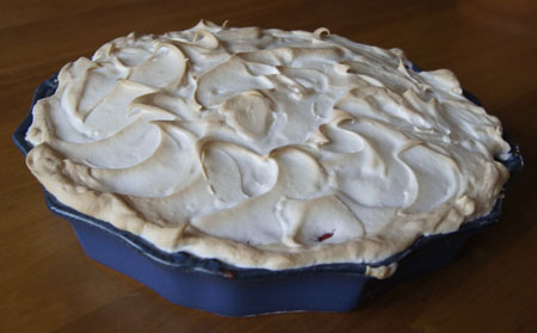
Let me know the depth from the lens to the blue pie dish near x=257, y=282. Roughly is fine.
I'd estimate 40 centimeters.

